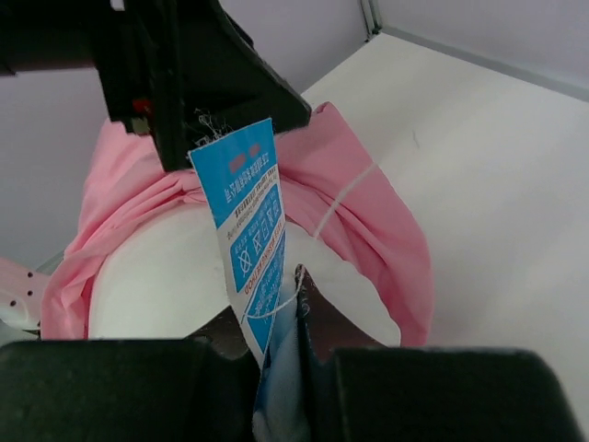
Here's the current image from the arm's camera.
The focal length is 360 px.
What's the camera's distance to pixel 312,200?
(A) 13.8 cm (B) 24.2 cm
B
distance from camera to pixel 159,127?
(A) 14.5 cm (B) 4.2 cm (C) 7.8 cm
A
Going by depth from the camera, is pixel 450,288 the nearer one relative to pixel 42,248?
(A) No (B) Yes
B
What's the distance to pixel 175,31 from the camera position?
(A) 26.3 cm (B) 12.5 cm (C) 55.6 cm
B
Tell me the distance between the camera and pixel 42,98.
(A) 128.8 cm (B) 60.2 cm (C) 28.1 cm (D) 275.6 cm
B
Estimate the camera's range to pixel 52,183.
(A) 32.5 cm (B) 146.9 cm (C) 69.1 cm
C
